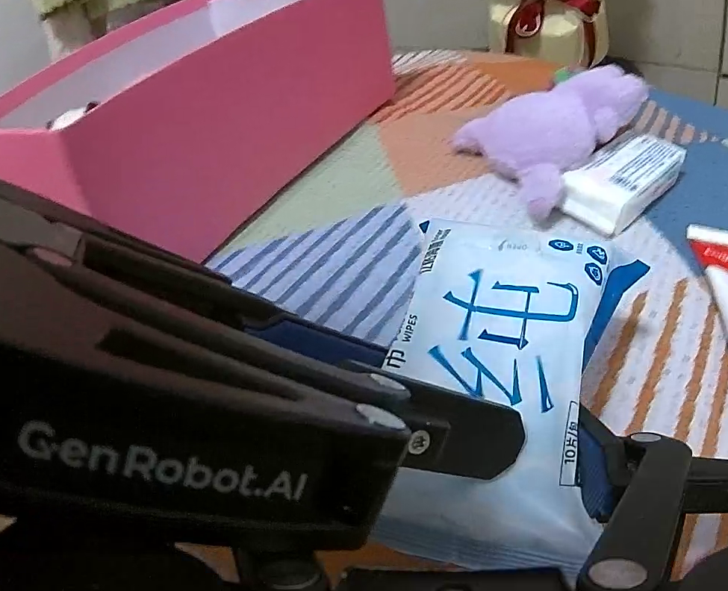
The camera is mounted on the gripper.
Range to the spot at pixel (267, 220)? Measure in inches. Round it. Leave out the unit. 13
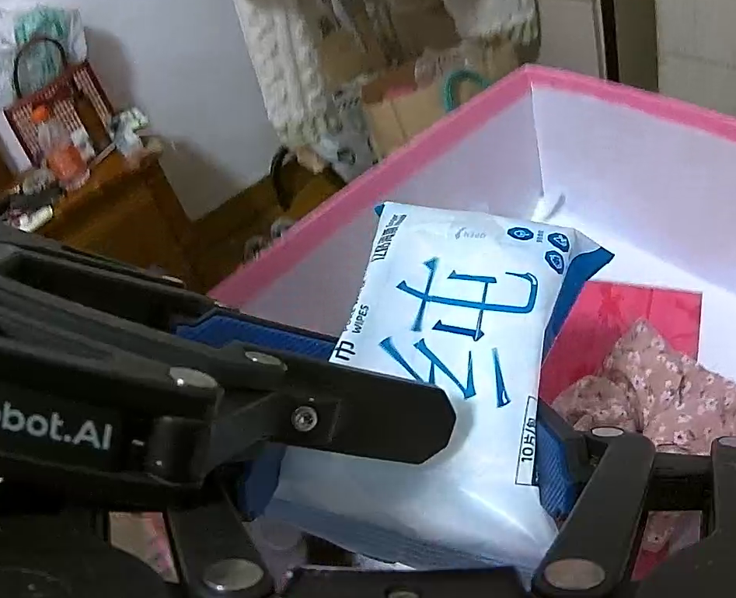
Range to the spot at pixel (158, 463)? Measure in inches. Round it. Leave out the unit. 3
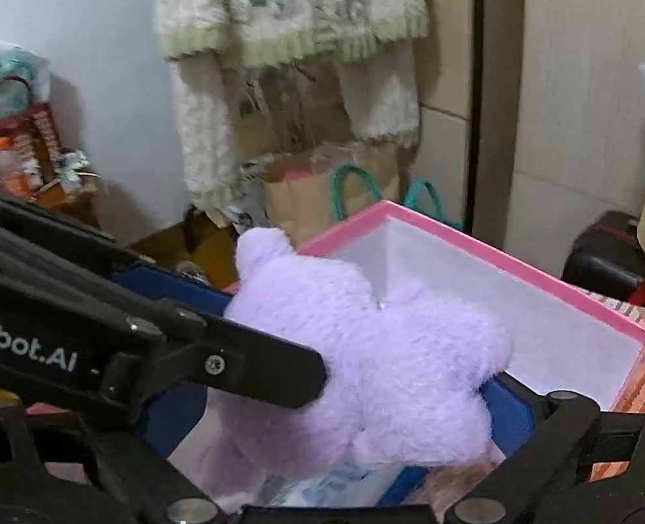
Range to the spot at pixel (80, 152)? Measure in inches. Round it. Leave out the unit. 47
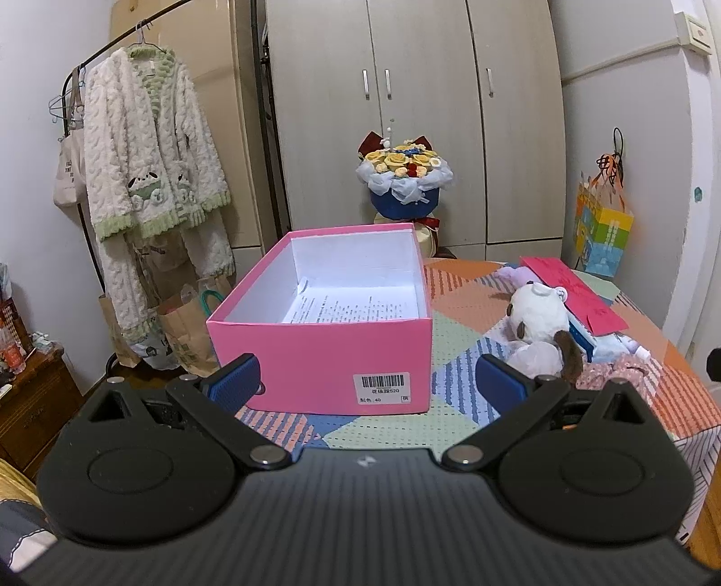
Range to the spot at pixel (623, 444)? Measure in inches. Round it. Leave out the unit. 2
